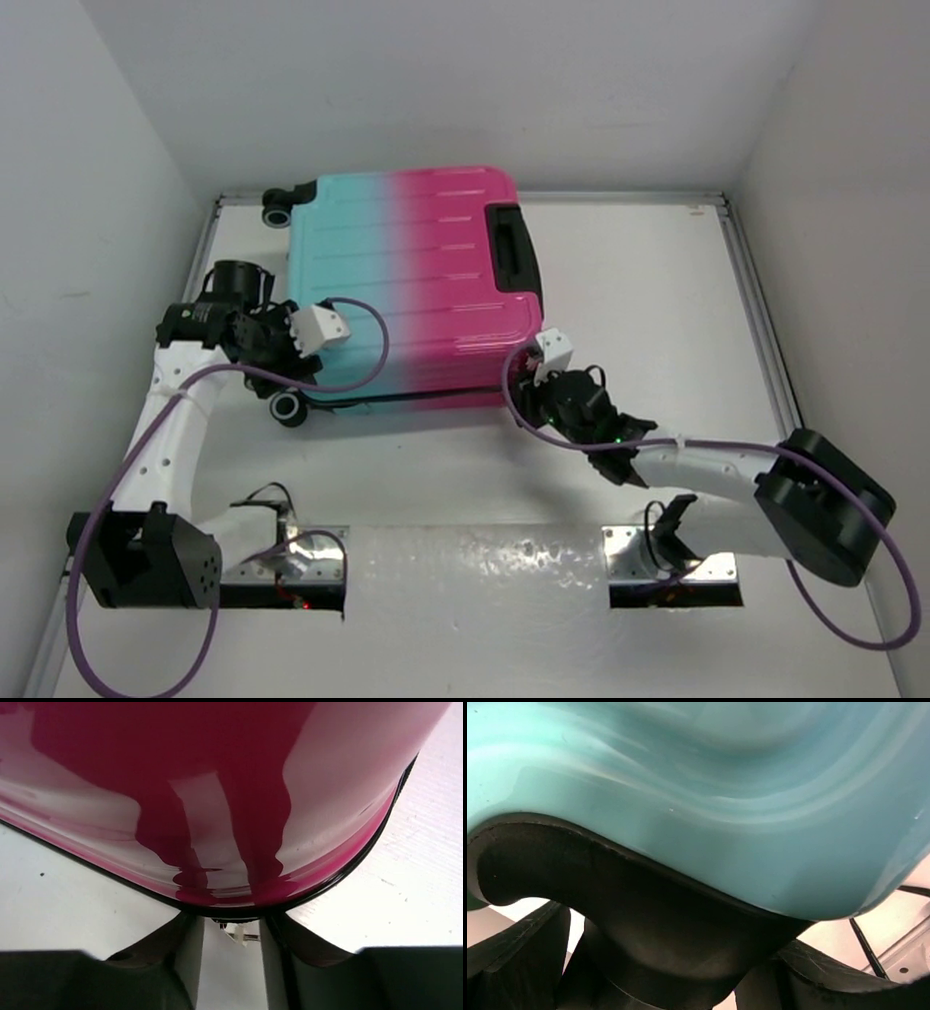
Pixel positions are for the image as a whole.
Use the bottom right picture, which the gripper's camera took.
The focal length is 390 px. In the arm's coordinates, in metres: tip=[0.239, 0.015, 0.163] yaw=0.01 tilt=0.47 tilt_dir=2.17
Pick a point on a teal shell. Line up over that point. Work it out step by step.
Teal shell: pixel (668, 750)
Going straight down, the gripper lands at: (645, 908)
Gap right in the image ~ 0.023 m
Gap up in the image ~ 0.072 m
Image right, in the arm's axes = (cos(yaw), sin(yaw)) = (cos(0.01), sin(0.01)) = (1.000, 0.010)
Image up, in the arm's axes = (-sin(yaw), cos(yaw)) = (-0.010, 1.000)
Move = gap right * image right + gap up * image up = 0.023 * (1.000, 0.010) + 0.072 * (-0.010, 1.000) = (0.022, 0.072) m
Goal = tip + move = (0.239, 0.015) + (0.022, 0.072) = (0.261, 0.087) m
Distance to move = sqrt(0.022**2 + 0.072**2) = 0.075 m
Lined up before moving (within 0.02 m)? 0.075 >= 0.02, so no
